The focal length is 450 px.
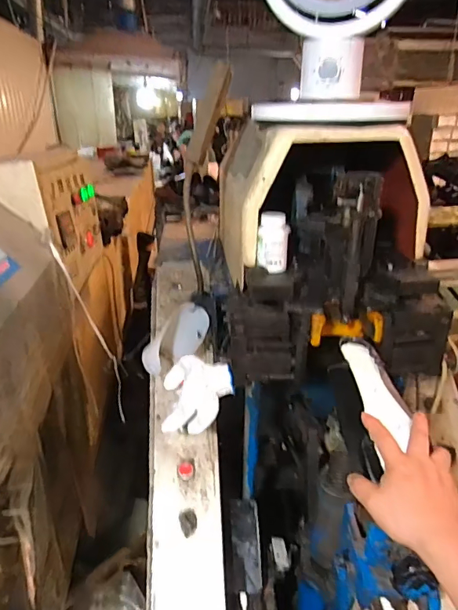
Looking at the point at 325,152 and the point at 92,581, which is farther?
the point at 92,581

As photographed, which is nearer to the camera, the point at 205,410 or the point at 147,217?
the point at 205,410

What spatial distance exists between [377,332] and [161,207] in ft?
4.62

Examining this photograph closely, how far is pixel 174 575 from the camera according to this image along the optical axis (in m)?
0.79

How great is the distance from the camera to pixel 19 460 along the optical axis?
0.62 metres

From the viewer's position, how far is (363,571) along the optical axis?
0.60 meters

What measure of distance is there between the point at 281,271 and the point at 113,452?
1073mm

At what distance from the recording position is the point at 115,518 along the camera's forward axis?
130.9cm

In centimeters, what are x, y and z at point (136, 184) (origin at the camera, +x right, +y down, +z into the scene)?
(-55.4, -71.7, 269.3)

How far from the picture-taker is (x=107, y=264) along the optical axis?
142.8 cm

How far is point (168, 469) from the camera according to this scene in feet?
2.85

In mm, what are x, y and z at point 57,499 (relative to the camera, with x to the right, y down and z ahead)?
(-301, 341, 795)

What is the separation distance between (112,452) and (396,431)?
46.69 inches

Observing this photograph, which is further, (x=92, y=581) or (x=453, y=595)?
(x=92, y=581)

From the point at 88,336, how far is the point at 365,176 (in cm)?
70.3

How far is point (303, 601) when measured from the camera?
94.9cm

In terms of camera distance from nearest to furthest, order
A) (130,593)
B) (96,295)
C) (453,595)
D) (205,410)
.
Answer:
1. (453,595)
2. (205,410)
3. (130,593)
4. (96,295)

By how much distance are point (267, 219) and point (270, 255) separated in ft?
0.19

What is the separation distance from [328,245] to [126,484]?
44.02 inches

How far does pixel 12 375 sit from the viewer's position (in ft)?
2.00

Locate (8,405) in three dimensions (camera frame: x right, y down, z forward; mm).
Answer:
(-287, 131, 588)

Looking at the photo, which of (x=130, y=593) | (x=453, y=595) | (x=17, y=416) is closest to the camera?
(x=453, y=595)

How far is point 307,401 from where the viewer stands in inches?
42.16
